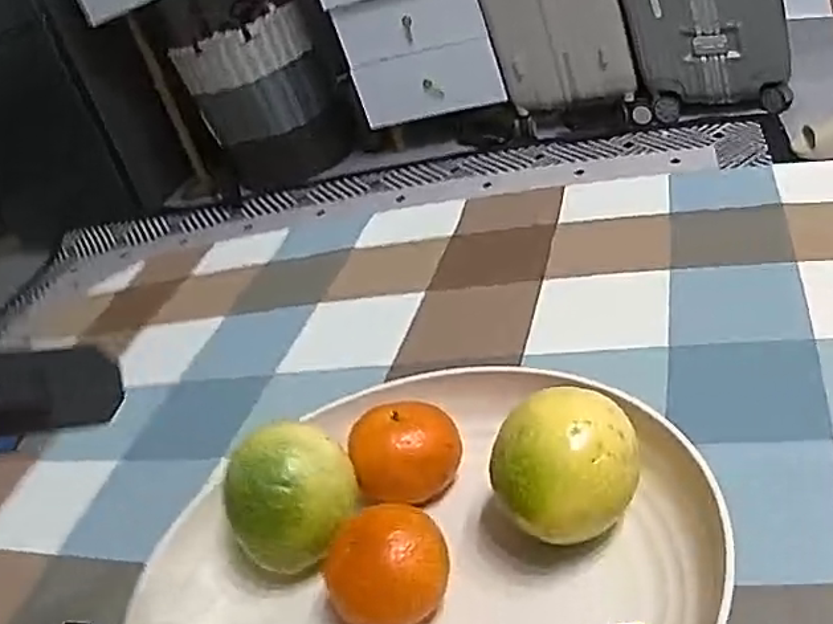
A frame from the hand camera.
Left or right: which way does the yellow-green fruit @ (564, 464) travel to reach the green fruit @ (290, 497) in this shot? Answer: left
With the gripper fingers opening to 20 mm, is the yellow-green fruit @ (564, 464) too wide to fit between them? Answer: yes
